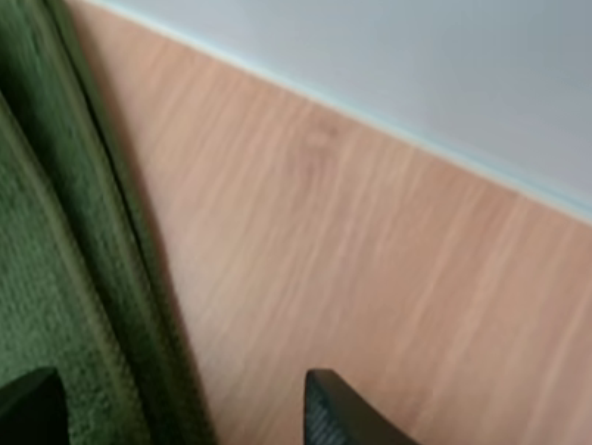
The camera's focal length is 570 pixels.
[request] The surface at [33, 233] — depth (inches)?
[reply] around 5.9 inches
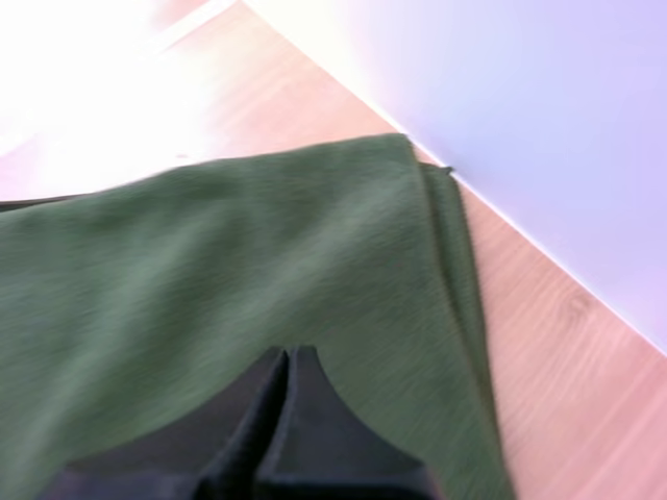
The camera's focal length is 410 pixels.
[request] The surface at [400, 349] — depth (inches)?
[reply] around 8.0 inches
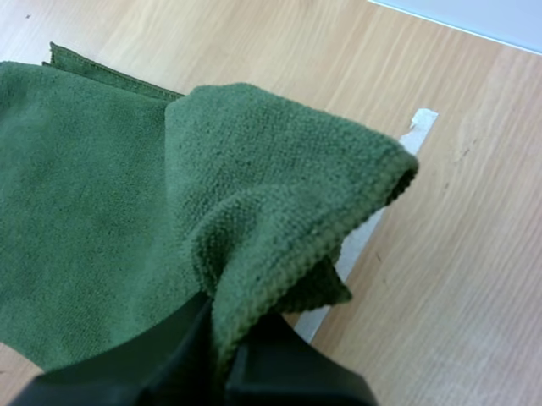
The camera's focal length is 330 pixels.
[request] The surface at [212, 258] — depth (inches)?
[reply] around 4.0 inches
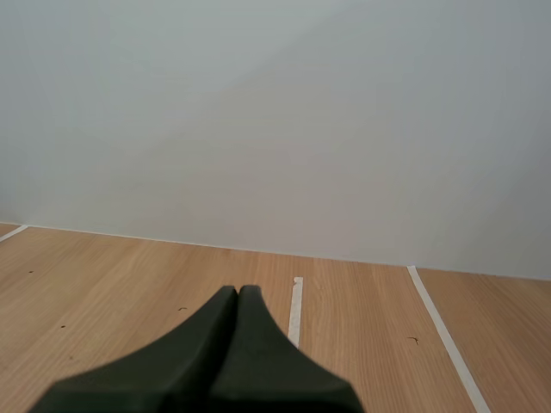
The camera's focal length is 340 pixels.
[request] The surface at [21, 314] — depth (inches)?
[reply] around 13.9 inches
